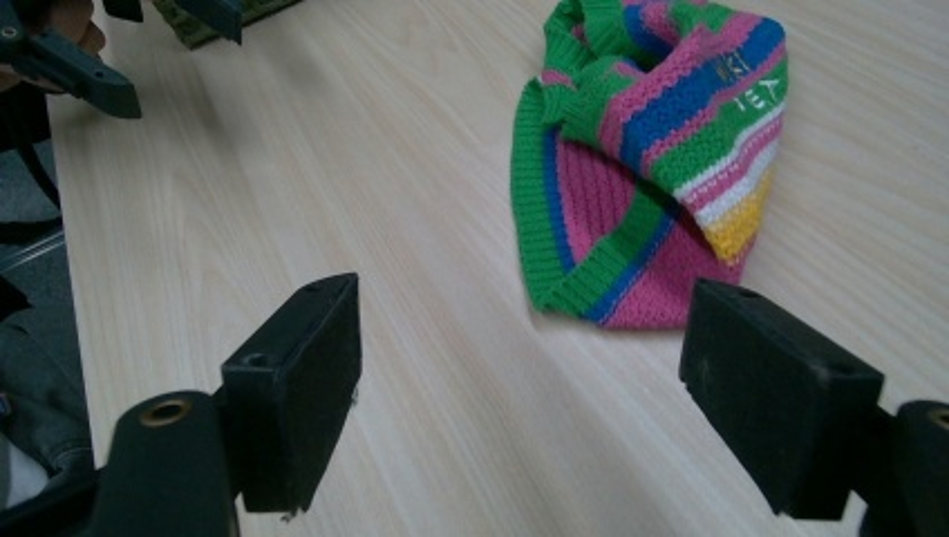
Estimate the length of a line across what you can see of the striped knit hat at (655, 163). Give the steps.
True span ≈ 12.2 cm
Opposite edges: (516, 137), (767, 185)
Span in the image = √((767 − 516)² + (185 − 137)²) = 256 px
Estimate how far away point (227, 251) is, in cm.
25.6
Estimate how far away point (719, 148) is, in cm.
18.3
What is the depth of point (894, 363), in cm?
17.9
